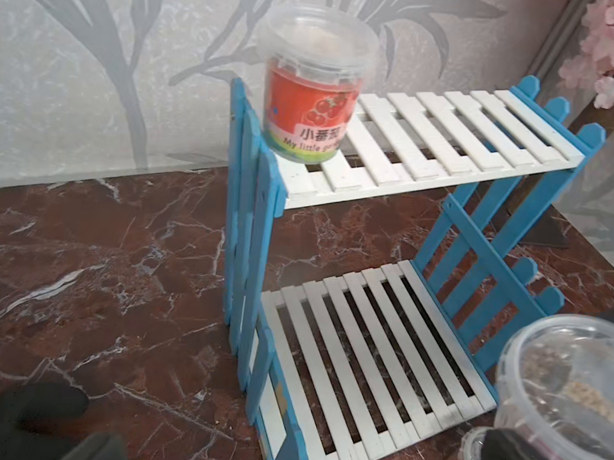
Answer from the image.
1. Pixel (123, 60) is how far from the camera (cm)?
51.8 centimetres.
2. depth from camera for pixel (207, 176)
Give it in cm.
62.7 centimetres.
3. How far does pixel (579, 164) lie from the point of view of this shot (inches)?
The camera is 12.9 inches from pixel (579, 164).
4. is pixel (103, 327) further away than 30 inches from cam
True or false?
false
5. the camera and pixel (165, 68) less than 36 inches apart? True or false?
true
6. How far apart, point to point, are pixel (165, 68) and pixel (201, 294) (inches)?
Just about 12.4 inches.
